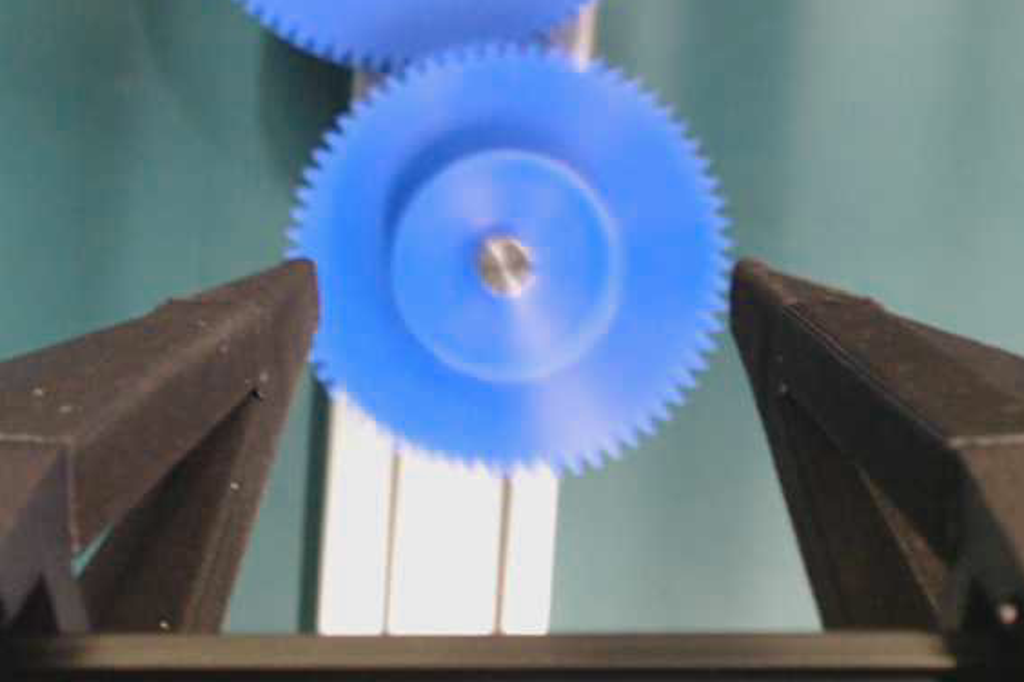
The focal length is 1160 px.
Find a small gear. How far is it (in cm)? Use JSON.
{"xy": [512, 224], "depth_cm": 22.3}
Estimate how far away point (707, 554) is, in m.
0.299
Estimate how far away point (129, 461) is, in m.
0.095
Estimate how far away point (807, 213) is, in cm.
31.1
